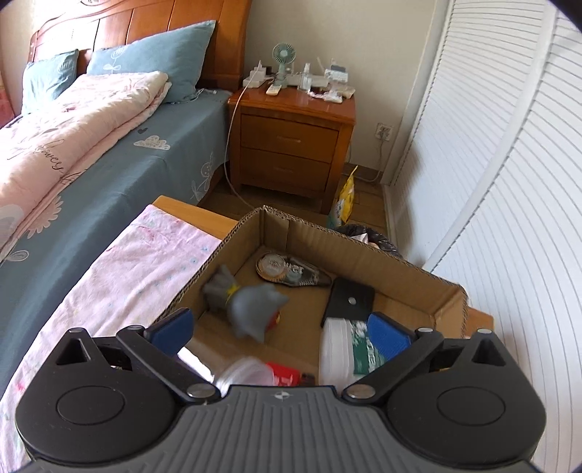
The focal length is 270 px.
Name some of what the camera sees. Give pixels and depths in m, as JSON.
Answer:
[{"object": "grey toy", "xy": [251, 309], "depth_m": 0.235}]

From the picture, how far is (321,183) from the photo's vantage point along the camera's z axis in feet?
3.625

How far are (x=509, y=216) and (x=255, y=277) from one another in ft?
1.637

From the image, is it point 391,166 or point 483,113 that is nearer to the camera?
point 483,113

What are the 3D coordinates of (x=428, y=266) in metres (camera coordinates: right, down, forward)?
(0.441, 0.050, 0.738)

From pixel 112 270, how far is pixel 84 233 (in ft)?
0.805

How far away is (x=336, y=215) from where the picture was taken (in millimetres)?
1005

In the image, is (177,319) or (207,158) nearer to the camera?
(177,319)

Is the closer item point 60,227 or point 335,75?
point 60,227

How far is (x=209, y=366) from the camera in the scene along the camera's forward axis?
233mm

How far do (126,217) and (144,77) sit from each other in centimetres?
60.8

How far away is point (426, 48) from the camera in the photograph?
0.834m

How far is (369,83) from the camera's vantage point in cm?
106.2

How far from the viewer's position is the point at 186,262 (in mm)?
328

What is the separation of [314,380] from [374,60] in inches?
50.87

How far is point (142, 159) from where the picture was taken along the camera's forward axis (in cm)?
63.3

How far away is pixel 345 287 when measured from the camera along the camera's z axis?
301 mm

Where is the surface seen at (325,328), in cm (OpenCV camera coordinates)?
(3.9, 7.4, 24.5)
